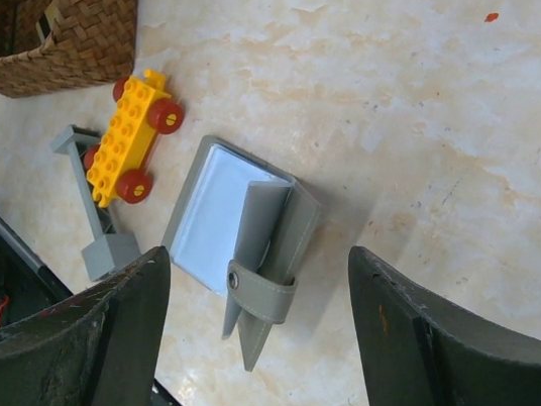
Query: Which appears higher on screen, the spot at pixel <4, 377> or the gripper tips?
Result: the gripper tips
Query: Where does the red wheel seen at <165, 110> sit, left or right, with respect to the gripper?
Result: left
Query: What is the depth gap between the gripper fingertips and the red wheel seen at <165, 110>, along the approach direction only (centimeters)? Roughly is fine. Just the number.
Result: 19
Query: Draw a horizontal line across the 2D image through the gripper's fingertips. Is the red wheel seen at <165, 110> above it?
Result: yes
